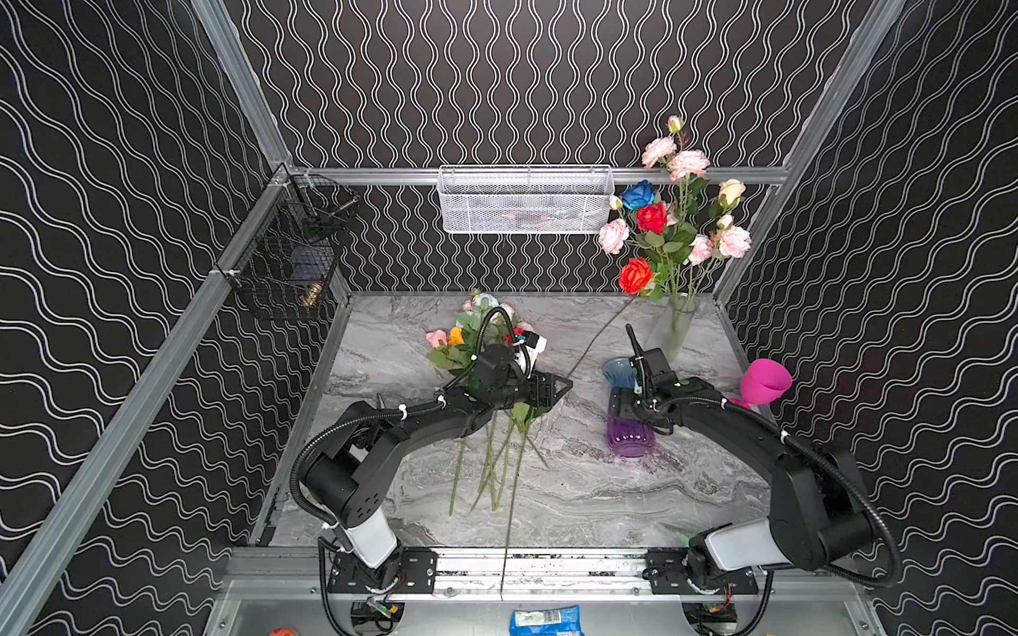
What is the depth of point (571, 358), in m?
1.080
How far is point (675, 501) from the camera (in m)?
0.846
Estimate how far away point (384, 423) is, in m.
0.511
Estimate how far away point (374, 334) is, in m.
1.127
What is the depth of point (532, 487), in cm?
86.3
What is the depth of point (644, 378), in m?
0.720
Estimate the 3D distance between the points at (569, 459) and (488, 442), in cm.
18.8
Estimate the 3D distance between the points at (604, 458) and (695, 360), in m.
0.400
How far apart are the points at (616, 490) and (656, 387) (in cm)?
29.1
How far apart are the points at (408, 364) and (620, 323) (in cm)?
61.3
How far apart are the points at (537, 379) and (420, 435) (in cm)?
27.9
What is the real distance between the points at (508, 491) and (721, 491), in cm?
46.0
